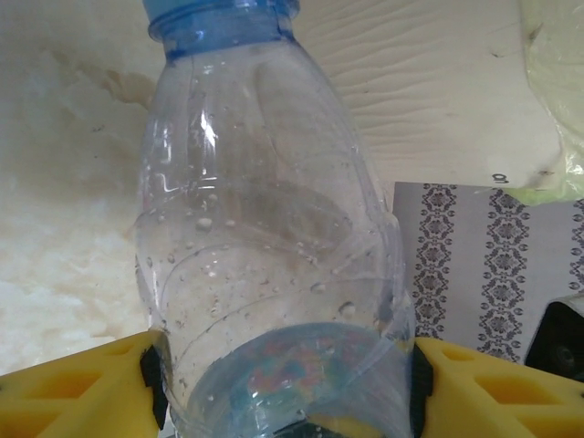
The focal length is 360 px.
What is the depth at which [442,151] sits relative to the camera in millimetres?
315

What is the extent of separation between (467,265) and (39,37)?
29.44 inches

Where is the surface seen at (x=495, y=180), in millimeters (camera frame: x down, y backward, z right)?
(-38, -325, 191)

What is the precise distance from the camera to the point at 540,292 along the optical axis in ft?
2.11

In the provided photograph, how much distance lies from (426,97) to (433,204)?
534 mm

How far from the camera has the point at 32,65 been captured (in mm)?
225

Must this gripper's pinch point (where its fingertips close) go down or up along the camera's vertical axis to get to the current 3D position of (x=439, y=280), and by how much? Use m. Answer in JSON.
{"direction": "down", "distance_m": 0.088}

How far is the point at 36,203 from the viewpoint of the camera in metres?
0.23

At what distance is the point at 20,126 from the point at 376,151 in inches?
11.28

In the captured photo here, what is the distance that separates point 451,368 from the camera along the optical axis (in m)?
0.07

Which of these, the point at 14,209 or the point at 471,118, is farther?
the point at 471,118

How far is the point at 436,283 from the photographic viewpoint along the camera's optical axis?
749 mm

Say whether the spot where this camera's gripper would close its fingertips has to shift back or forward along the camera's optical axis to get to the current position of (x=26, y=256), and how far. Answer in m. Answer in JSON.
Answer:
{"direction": "forward", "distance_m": 0.135}

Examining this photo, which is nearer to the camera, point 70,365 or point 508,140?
point 70,365

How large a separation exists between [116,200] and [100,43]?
114 millimetres

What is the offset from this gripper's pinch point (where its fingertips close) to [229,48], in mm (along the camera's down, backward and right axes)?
(-86, -13, -18)

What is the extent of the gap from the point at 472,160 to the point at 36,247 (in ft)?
1.12

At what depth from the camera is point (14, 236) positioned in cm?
22.2

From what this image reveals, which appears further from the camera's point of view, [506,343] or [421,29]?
[506,343]

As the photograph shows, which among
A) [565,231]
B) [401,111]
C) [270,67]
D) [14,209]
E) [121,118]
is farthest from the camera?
[565,231]

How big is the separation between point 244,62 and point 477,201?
0.74 m

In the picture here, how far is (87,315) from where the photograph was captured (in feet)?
0.85

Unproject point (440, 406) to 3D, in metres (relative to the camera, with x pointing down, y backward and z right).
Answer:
(0.038, -0.074, 0.032)

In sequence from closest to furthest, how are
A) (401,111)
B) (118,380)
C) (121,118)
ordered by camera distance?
(118,380) < (121,118) < (401,111)

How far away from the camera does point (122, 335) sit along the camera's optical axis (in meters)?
0.28

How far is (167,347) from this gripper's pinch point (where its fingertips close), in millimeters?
31

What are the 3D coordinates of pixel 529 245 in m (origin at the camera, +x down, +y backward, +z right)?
(0.045, -0.663, 0.455)
